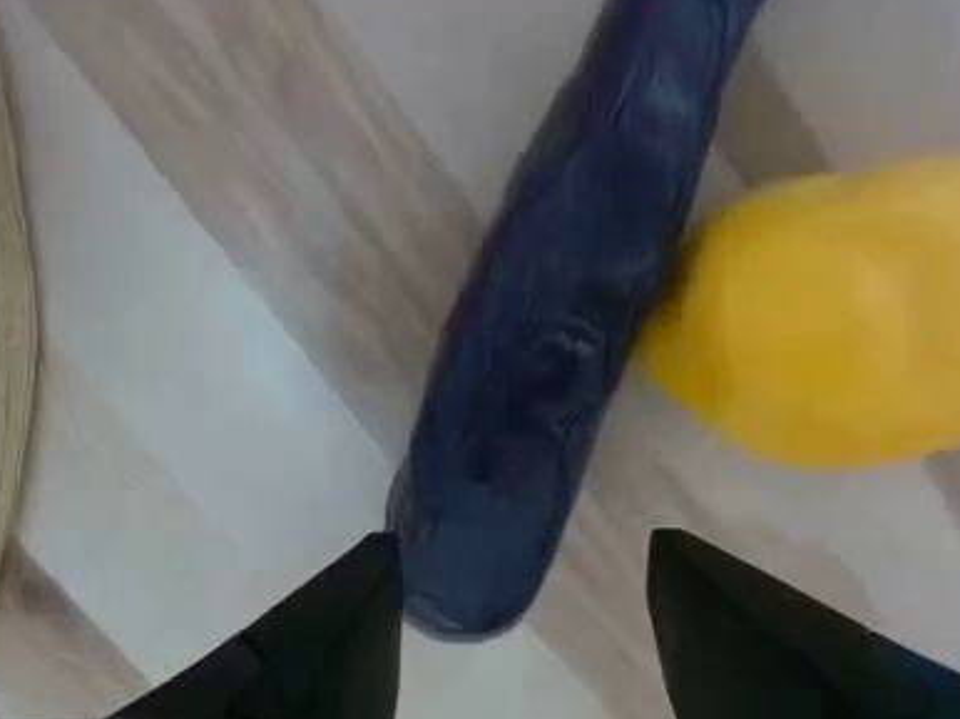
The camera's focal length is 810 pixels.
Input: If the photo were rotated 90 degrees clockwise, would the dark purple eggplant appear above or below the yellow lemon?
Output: above
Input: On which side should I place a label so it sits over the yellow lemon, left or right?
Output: right
